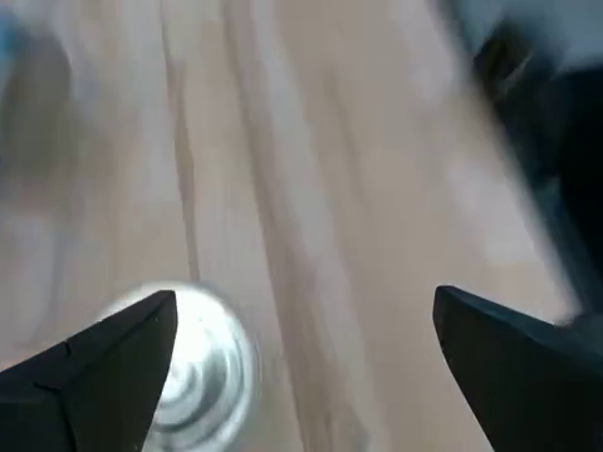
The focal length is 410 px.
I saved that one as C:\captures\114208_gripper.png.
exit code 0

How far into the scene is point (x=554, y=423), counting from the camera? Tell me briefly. The scene depth at point (x=554, y=423) is 7.1 cm.
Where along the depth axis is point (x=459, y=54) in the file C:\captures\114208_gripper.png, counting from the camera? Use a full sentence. The estimated depth of point (x=459, y=54) in the file C:\captures\114208_gripper.png from the camera is 35.6 cm.
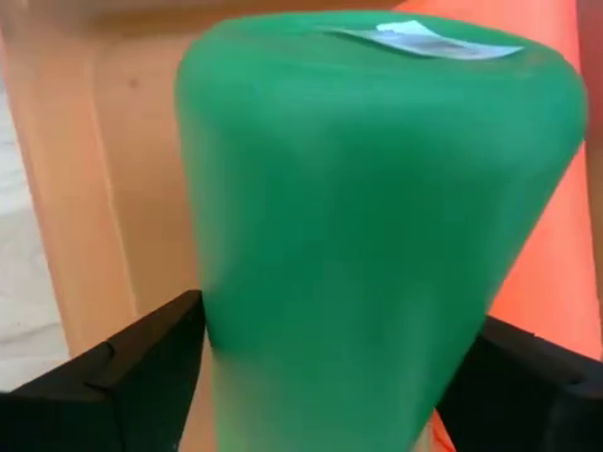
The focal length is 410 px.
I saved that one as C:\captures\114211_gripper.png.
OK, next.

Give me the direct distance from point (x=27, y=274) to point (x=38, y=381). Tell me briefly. Straight-line distance, point (x=27, y=274) to point (x=38, y=381): 11.6 cm.
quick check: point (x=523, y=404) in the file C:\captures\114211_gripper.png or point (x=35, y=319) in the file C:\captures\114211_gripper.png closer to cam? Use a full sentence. Measured from the camera, the closer of point (x=523, y=404) in the file C:\captures\114211_gripper.png and point (x=35, y=319) in the file C:\captures\114211_gripper.png is point (x=523, y=404) in the file C:\captures\114211_gripper.png.
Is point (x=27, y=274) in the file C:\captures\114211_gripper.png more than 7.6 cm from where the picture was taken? Yes.
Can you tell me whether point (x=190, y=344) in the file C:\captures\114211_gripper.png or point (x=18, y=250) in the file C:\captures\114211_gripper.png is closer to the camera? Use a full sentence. Out of point (x=190, y=344) in the file C:\captures\114211_gripper.png and point (x=18, y=250) in the file C:\captures\114211_gripper.png, closest to the camera is point (x=190, y=344) in the file C:\captures\114211_gripper.png.
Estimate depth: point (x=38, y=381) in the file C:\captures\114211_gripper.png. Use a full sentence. Point (x=38, y=381) in the file C:\captures\114211_gripper.png lies at roughly 5.7 cm from the camera.
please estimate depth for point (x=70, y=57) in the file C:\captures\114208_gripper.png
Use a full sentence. The distance between the lens and point (x=70, y=57) in the file C:\captures\114208_gripper.png is 29.1 cm.
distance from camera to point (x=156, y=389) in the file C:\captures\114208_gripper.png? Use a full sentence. Point (x=156, y=389) in the file C:\captures\114208_gripper.png sits 8.9 cm from the camera.
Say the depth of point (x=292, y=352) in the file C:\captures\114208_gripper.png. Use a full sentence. Measured from the camera, point (x=292, y=352) in the file C:\captures\114208_gripper.png is 23.7 cm away.
